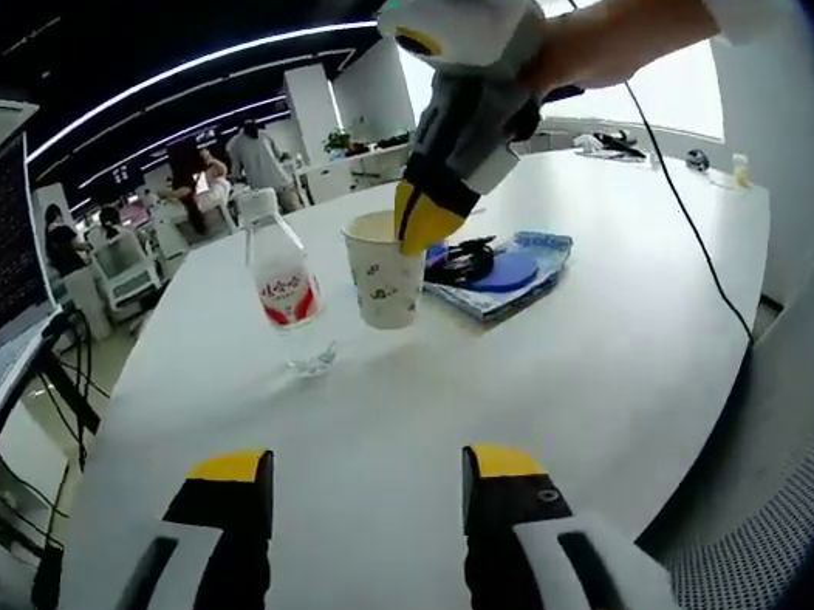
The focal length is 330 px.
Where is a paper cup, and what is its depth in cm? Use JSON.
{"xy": [386, 274], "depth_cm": 23.7}
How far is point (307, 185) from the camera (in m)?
3.097
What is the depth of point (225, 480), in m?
0.081
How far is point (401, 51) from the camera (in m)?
3.759
